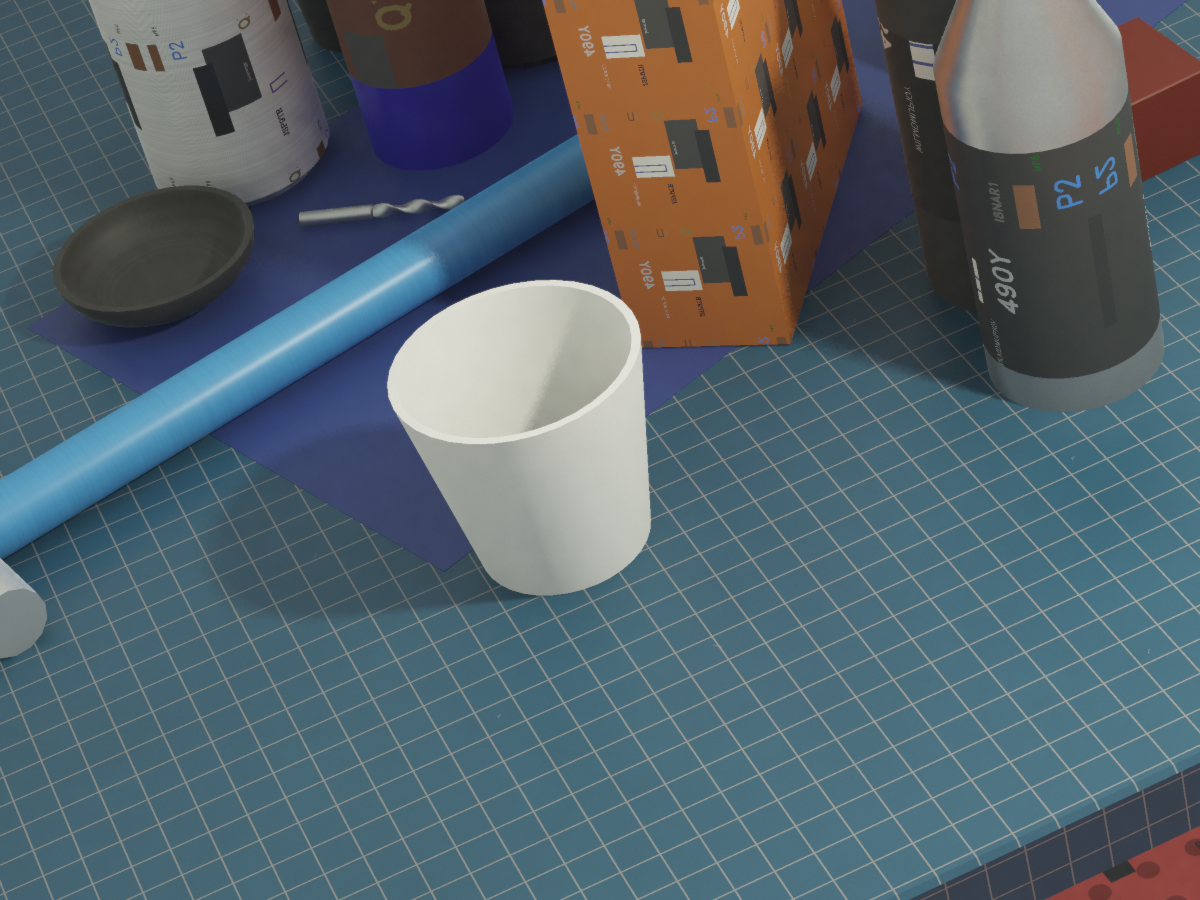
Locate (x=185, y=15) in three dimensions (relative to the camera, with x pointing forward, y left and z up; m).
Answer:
(1.289, 0.160, 0.168)

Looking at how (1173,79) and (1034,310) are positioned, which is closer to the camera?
(1034,310)

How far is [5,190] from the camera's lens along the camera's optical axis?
1403 mm

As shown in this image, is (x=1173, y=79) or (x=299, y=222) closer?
(x=1173, y=79)

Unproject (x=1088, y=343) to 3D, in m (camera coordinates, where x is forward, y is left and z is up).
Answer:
(1.123, -0.164, 0.036)

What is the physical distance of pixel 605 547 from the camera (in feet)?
3.660

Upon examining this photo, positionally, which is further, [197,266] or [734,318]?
[197,266]

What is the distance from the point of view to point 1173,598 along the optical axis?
1060 mm

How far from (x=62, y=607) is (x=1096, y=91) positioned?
403mm

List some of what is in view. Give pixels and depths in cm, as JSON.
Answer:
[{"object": "cup", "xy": [551, 477], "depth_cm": 108.2}]

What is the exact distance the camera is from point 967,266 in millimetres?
1183

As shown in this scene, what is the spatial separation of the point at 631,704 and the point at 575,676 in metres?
0.026

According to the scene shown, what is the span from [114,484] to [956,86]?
347 millimetres

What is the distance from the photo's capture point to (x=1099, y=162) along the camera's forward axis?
42.64 inches

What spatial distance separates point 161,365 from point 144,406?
65mm

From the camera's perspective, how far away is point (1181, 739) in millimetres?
1012

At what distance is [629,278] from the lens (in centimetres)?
120.1

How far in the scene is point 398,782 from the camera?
1072 millimetres
